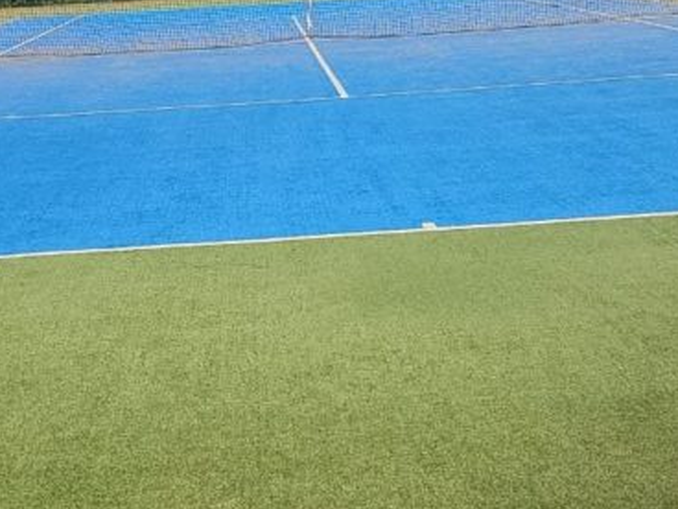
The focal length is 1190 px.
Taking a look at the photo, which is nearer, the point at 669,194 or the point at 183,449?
the point at 183,449

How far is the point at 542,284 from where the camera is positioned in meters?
5.41

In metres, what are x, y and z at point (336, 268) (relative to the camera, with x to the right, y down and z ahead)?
(-0.02, 0.07, 5.85)

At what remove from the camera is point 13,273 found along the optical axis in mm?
6047

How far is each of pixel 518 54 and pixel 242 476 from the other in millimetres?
11342

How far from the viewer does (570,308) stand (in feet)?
16.6

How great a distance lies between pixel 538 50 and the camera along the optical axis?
14.5 meters

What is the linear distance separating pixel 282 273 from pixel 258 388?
4.86ft

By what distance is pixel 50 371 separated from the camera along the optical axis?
15.2 feet

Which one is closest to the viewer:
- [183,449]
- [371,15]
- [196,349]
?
[183,449]

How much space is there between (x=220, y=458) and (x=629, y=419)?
134 cm

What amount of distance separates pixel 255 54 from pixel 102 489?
503 inches

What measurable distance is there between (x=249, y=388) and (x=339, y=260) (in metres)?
1.70

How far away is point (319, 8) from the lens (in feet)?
76.2

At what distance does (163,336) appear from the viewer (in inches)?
196

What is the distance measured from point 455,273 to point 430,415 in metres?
1.69

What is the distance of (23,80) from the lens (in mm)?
14415

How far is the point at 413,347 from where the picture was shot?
4.73m

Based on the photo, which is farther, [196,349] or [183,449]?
[196,349]

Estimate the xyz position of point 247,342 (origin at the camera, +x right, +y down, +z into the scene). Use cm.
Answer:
(-38, 36, 487)

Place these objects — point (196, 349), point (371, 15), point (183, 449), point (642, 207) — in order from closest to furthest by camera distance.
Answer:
point (183, 449) < point (196, 349) < point (642, 207) < point (371, 15)

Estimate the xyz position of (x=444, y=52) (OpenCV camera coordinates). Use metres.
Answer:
(1.32, -2.53, 14.89)
